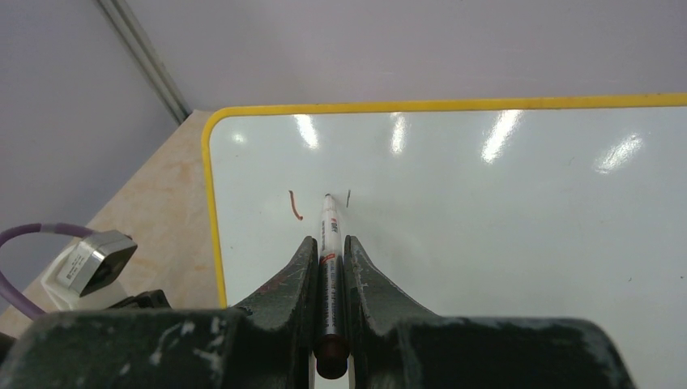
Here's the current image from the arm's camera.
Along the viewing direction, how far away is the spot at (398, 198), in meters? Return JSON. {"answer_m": 0.21}
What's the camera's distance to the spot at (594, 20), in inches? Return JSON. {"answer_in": 15}
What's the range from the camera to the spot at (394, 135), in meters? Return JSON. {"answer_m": 0.21}
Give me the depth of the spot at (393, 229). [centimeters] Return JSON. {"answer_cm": 22}
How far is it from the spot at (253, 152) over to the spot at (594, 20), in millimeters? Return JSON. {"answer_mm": 397}
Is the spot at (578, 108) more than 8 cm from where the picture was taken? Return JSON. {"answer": true}
